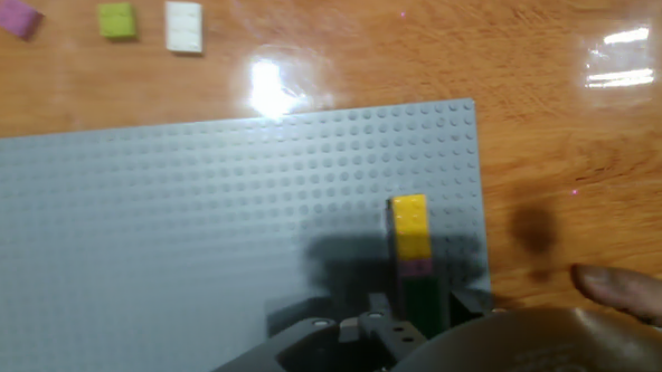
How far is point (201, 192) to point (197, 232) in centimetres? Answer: Close to 2.1 cm.
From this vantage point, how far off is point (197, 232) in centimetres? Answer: Estimated at 26.8 cm.
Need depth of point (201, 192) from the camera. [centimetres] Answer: Around 26.8 cm.
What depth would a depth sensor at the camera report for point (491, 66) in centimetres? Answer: Somewhere near 27.8 cm.
